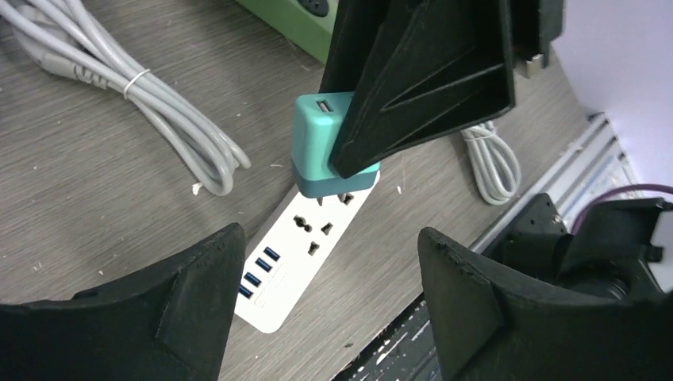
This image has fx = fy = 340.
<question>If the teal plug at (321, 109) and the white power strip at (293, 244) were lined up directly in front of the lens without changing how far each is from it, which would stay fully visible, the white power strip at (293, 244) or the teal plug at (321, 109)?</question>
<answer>the teal plug</answer>
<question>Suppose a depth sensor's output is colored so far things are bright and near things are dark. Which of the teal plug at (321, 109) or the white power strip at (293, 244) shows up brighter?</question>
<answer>the white power strip</answer>
